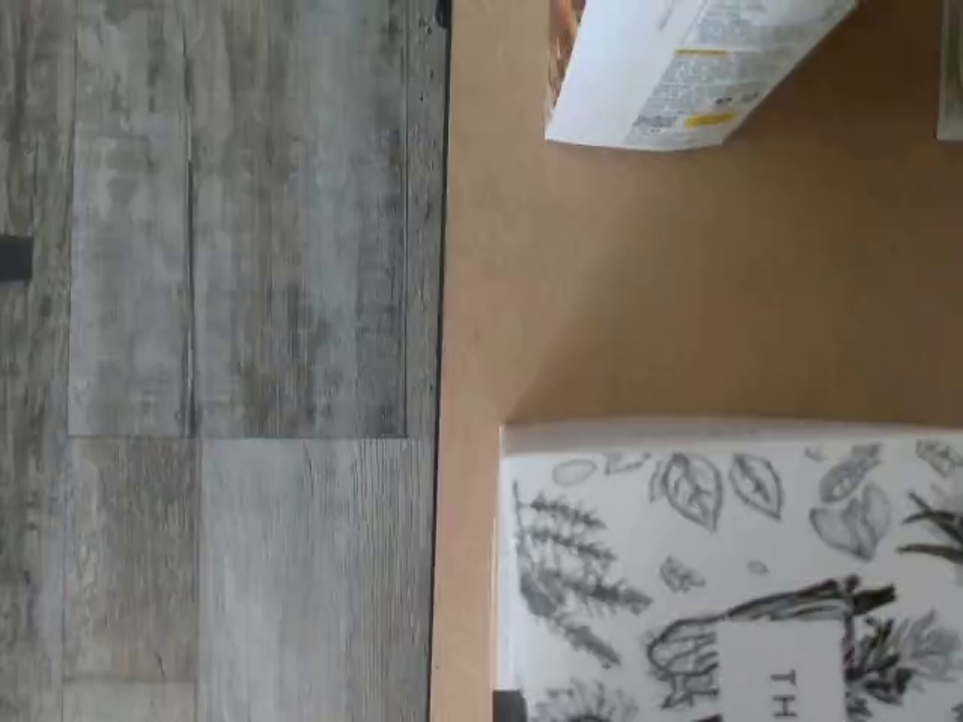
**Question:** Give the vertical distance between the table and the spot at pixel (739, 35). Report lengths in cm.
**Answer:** About 9.8 cm.

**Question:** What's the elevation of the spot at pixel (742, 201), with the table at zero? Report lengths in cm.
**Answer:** About 0.0 cm.

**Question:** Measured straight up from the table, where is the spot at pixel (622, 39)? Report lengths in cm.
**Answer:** About 9.1 cm.

